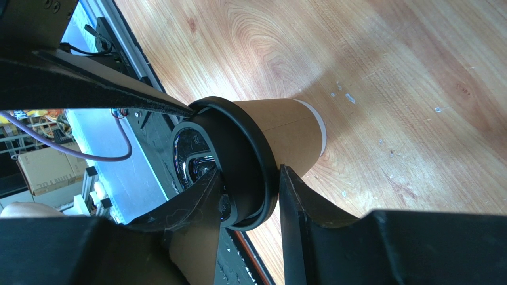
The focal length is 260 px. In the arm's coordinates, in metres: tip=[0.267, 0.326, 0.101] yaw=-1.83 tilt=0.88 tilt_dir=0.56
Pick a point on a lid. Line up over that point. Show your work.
Lid: at (252, 142)
Going straight down, the gripper lands at: (318, 137)
Error right in the image: about 0.007 m (measured in the arm's xy plane; from this camera angle, the point appears left of the landing spot)
Error up in the image: about 0.020 m
Image right, in the arm's axes = (cos(yaw), sin(yaw)) = (cos(-1.83), sin(-1.83)) = (-0.256, -0.967)
Image up, in the arm's axes = (-sin(yaw), cos(yaw)) = (0.967, -0.256)
Move = error right * image right + error up * image up = 0.007 * (-0.256, -0.967) + 0.020 * (0.967, -0.256) = (0.018, -0.012) m
Goal = tip + move = (0.267, 0.326) + (0.018, -0.012) = (0.285, 0.314) m
Length of the move = sqrt(0.018^2 + (-0.012)^2) = 0.022 m
Lined up before the move (within 0.02 m)? 0.022 >= 0.02, so no
